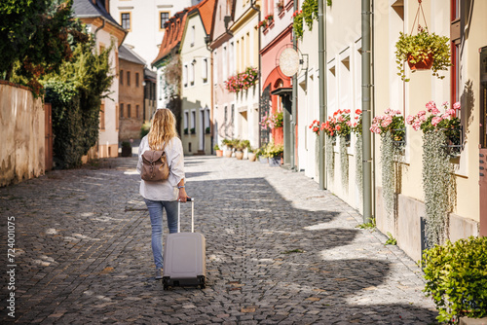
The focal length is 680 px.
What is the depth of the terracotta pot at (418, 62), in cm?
617.2
